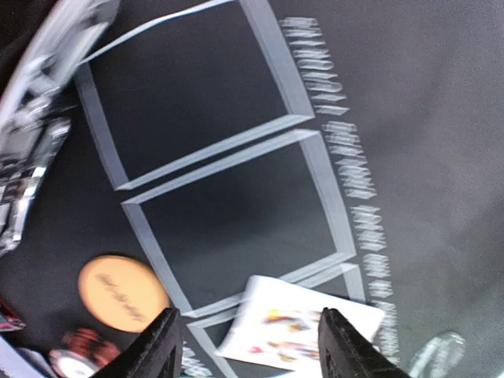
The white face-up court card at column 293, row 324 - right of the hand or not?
yep

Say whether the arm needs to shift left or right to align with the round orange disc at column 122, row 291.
left

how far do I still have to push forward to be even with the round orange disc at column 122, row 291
2.8 cm

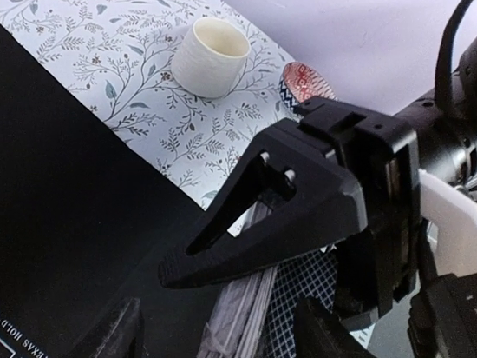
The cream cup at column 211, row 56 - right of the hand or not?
nope

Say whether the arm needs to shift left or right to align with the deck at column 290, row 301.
right

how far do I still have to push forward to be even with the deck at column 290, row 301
1.1 cm

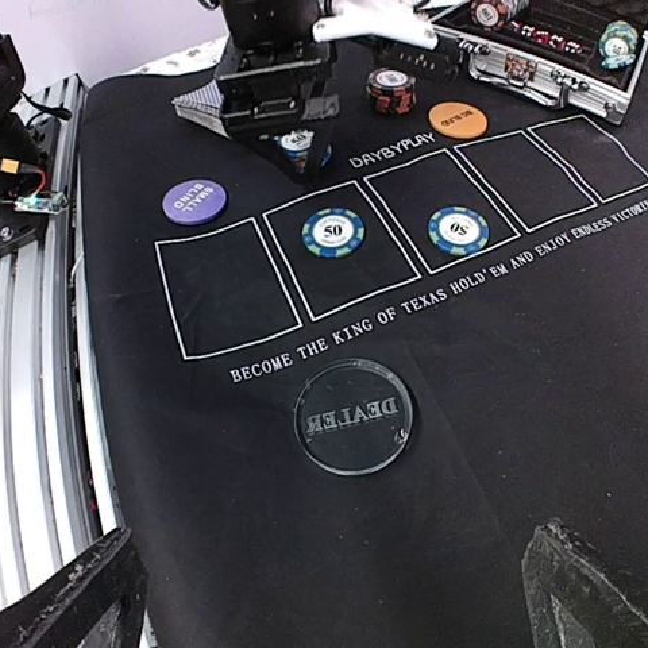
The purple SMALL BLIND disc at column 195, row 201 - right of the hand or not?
nope

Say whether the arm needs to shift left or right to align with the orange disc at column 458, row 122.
right

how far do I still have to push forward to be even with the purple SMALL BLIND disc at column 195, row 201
26.2 cm

